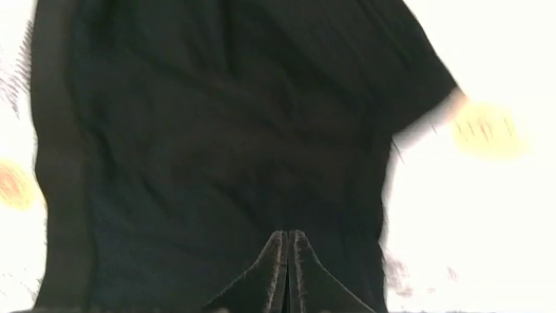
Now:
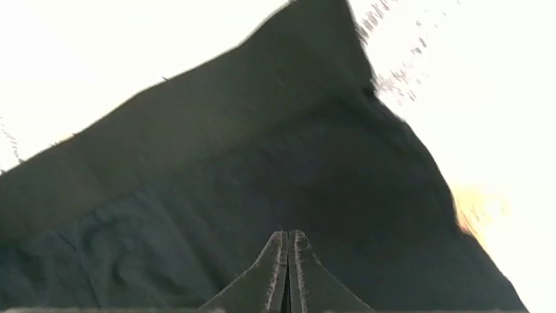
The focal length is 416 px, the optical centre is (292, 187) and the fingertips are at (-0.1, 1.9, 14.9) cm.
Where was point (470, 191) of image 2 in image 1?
[479, 103]
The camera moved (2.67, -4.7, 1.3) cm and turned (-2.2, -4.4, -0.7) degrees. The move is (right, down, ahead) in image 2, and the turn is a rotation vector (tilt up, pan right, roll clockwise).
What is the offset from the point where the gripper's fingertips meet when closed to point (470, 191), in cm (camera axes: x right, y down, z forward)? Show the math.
Same point in image 1: (479, 103)
Lens distortion: small
Corrected for the turn = (479, 103) rotated by (2.2, 4.4, 0.7) degrees = (522, 85)
Shift in y = 85 - 191 = -106 px
Pixels from centre = 85 - 187 = -102 px
Depth = (focal length · move down - pixels from centre · move ahead) / shift = (416 · (-4.7) - (-102) · 1.3) / (-106) = (-1955.2 - (-132.6)) / (-106) = -1822.6 / (-106) = 17.2 cm
Right of the camera = (x - centre x) · depth / focal length = (470 - 292) · 17.2 / 416 = 7.4 cm
Down from the camera = (y - centre y) · depth / focal length = (191 - 187) · 17.2 / 416 = 0.2 cm
From the fingertips = (right, down, depth) - fingertips = (7.4, 0.2, 17.2) - (-0.1, 1.9, 14.9) = (7.5, -1.7, 2.3) cm
Between the fingers? no
